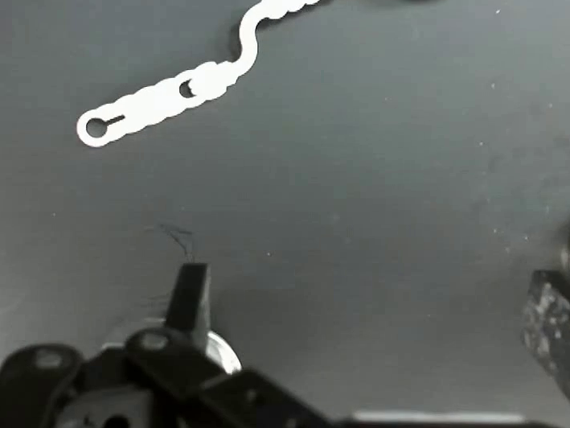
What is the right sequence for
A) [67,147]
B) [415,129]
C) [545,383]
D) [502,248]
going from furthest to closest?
1. [545,383]
2. [502,248]
3. [415,129]
4. [67,147]

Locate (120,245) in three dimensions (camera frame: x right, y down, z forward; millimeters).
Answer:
(-109, 21, 386)

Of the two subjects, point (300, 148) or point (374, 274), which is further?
point (374, 274)

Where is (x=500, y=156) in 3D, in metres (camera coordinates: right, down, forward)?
(0.165, -0.044, 0.461)

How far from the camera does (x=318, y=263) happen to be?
43.1cm

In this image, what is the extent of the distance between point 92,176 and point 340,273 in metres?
0.189

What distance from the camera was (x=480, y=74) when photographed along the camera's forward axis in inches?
17.48

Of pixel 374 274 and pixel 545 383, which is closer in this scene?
pixel 374 274

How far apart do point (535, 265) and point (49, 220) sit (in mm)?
374

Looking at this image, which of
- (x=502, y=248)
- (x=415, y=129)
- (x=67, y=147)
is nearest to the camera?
(x=67, y=147)

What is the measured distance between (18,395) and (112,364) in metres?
0.021

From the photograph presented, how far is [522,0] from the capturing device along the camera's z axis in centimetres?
44.4

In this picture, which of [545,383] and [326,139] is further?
[545,383]

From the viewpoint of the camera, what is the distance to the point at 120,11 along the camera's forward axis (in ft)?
1.189

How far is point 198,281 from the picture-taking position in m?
0.145

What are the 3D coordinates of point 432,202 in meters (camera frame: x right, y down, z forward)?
(0.111, -0.009, 0.450)

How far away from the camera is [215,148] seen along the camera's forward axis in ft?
1.293

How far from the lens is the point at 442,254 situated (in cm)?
46.0

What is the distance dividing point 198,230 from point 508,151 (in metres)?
0.246

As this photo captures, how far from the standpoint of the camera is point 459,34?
0.434m

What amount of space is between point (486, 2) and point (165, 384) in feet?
1.365

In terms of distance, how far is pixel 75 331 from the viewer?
387 millimetres

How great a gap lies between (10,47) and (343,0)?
21.6cm
